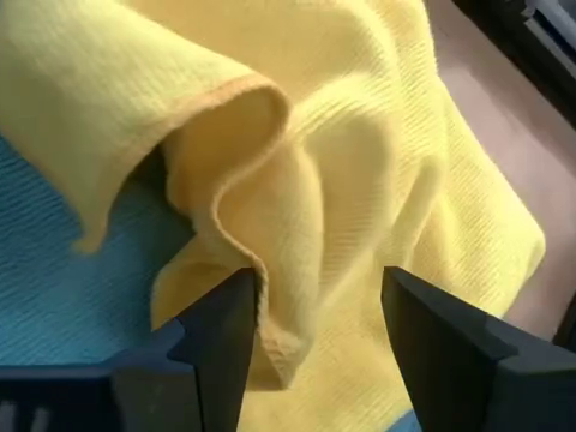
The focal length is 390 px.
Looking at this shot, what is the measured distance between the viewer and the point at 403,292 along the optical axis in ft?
0.295

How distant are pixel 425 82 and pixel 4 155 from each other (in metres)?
0.142

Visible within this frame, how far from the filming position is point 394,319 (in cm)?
9.6

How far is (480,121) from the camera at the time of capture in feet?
0.692

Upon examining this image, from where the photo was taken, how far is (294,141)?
0.356ft

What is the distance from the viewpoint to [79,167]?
0.297 ft

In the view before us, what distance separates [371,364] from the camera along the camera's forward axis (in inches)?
5.86

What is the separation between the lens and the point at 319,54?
119 mm

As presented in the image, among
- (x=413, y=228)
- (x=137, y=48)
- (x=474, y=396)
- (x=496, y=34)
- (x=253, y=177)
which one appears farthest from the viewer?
(x=496, y=34)

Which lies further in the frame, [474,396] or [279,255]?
[279,255]

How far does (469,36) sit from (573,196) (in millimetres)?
111

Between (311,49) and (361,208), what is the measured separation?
0.168 ft

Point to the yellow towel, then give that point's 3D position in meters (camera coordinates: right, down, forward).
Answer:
[352,157], at (0.019, -0.018, 0.118)

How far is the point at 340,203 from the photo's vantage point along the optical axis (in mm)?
122

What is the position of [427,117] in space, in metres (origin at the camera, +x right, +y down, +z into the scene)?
(0.050, -0.035, 0.139)

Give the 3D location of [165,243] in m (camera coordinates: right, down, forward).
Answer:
(-0.044, 0.010, 0.138)

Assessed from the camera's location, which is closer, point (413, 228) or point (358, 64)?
point (358, 64)

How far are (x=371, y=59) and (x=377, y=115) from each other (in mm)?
19
